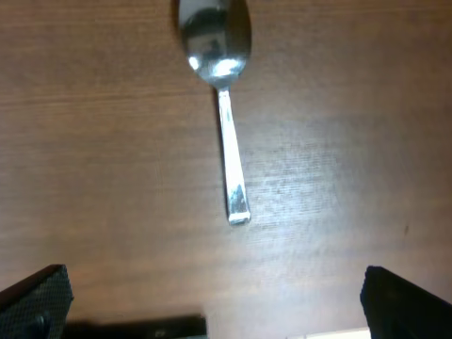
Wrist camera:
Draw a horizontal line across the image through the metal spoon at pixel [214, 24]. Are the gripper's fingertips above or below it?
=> Below
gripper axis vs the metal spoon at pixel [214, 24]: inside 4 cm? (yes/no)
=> No
